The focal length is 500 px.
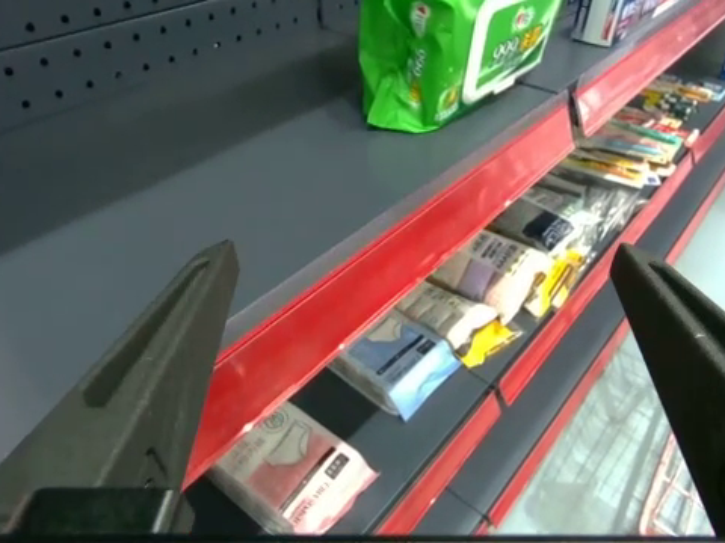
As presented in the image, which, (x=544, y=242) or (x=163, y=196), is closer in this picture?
(x=163, y=196)

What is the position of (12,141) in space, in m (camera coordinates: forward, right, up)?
(0.386, -0.260, 0.097)

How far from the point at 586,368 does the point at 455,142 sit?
973mm

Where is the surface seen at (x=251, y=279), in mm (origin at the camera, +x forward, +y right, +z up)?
(248, -54, -4)

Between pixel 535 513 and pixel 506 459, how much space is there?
156 mm

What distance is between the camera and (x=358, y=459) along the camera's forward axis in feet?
1.906

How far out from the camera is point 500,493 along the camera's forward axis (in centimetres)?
95.7

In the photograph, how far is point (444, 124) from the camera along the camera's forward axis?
1.215ft

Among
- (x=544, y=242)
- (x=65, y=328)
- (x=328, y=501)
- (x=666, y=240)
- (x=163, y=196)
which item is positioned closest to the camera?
(x=65, y=328)

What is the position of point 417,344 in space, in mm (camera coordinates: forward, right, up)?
(694, 78, -103)

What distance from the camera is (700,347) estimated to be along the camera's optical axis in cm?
9.6

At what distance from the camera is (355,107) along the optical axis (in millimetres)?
400

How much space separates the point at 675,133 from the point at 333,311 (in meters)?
1.259

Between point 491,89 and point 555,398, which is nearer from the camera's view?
point 491,89

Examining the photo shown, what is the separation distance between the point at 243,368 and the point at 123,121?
27.3cm

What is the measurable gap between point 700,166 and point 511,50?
1708mm

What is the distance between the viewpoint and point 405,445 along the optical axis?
630mm

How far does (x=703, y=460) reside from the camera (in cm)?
9.4

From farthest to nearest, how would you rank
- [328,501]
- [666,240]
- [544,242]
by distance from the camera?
[666,240], [544,242], [328,501]

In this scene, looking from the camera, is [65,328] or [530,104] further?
[530,104]

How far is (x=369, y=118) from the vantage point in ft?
1.188

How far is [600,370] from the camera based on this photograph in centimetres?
117.0

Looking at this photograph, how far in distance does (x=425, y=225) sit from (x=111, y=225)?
184 mm
